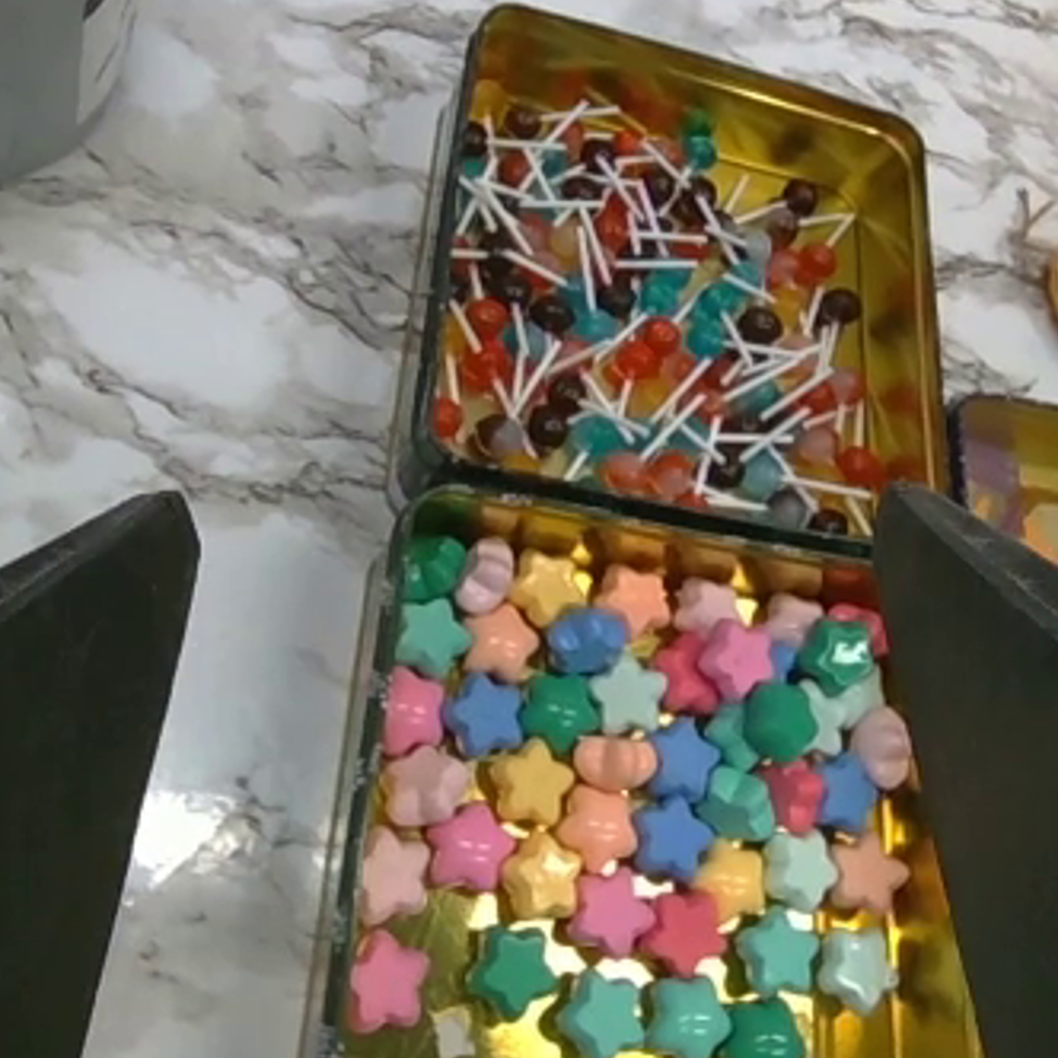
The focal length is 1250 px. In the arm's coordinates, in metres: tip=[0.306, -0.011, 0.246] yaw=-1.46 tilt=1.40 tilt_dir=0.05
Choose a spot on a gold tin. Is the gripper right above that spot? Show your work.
Gold tin: at (909, 1056)
Where the gripper would land: (275, 821)
Offset right in the picture ≈ 0.180 m
Offset up in the picture ≈ -0.057 m
Picture right, in the arm's axes = (cos(yaw), sin(yaw)) = (cos(-1.46), sin(-1.46)) = (0.111, -0.994)
Picture up, in the arm's axes = (-sin(yaw), cos(yaw)) = (0.994, 0.111)
Move = offset right × picture right + offset up × picture up = 0.180 × (0.111, -0.994) + (-0.057) × (0.994, 0.111) = (-0.037, -0.185) m
Target = tip + move = (0.306, -0.011) + (-0.037, -0.185) = (0.269, -0.196) m
Distance to move = √((-0.037)² + (-0.185)²) = 0.189 m
Lined up (within 0.02 m)? 0.189 ≥ 0.02, so no
